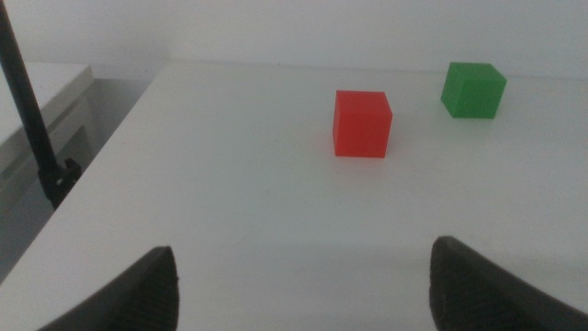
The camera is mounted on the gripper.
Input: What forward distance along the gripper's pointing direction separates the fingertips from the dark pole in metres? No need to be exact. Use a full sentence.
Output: The forward offset of the dark pole from the gripper's fingertips along the tool axis is 0.33 m.
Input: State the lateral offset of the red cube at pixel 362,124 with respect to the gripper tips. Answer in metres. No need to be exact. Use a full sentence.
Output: Compared with the fingertips, the red cube at pixel 362,124 sits off to the side by 0.06 m right.
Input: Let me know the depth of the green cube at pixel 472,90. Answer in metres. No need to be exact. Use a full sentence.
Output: The z-distance from the camera to the green cube at pixel 472,90 is 0.48 m.
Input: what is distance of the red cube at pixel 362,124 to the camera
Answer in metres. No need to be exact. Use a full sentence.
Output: The photo places the red cube at pixel 362,124 at a depth of 0.40 m.
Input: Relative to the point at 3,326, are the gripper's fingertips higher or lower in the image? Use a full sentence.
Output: The gripper's fingertips are higher in the image.
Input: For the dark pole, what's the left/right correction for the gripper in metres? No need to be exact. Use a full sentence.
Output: The left/right gap between the gripper fingers and the dark pole measures 0.28 m left.
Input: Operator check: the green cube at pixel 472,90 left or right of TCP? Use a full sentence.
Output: To bring the tool in line with the green cube at pixel 472,90, nudge it right.
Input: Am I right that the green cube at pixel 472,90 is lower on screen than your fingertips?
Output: No.
